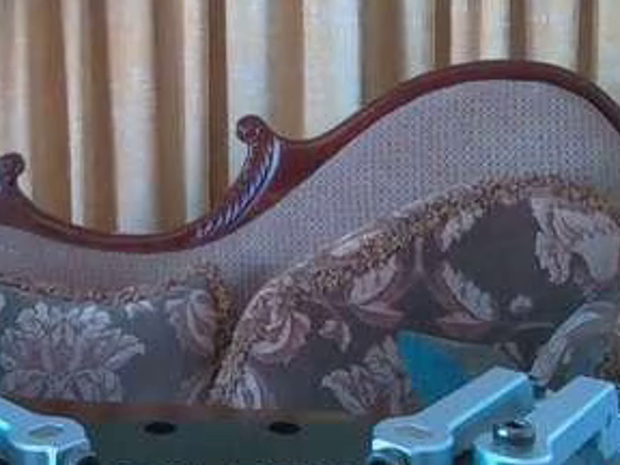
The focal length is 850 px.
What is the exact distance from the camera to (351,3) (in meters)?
2.229

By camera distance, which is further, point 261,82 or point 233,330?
point 261,82

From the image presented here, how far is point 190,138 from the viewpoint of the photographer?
7.741 ft

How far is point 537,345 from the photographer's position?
1.552 metres

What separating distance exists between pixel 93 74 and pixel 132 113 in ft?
0.529

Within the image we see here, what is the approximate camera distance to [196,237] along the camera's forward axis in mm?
1848

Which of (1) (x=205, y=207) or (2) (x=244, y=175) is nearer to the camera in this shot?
(2) (x=244, y=175)

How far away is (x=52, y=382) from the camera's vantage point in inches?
62.38

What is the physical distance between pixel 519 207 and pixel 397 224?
0.214 metres

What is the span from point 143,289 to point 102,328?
0.390 feet

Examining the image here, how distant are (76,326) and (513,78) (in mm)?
1016

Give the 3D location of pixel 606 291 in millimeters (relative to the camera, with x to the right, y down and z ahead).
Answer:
(494, 96, 1553)

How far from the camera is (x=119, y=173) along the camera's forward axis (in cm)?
239.2

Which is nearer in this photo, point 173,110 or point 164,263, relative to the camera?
point 164,263

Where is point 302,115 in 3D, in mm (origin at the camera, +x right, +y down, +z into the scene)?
(-24, -327, 2346)

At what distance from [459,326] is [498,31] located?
1067 mm

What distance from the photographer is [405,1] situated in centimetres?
230.8

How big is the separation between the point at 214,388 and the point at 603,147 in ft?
2.973

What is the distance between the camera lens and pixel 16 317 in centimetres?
161.0

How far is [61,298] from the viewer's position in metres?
1.662

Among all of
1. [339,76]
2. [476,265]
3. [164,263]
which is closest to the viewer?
[476,265]

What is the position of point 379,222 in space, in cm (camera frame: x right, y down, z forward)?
(12.6, -2.1, 164.0)

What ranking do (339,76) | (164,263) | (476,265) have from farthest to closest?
(339,76)
(164,263)
(476,265)
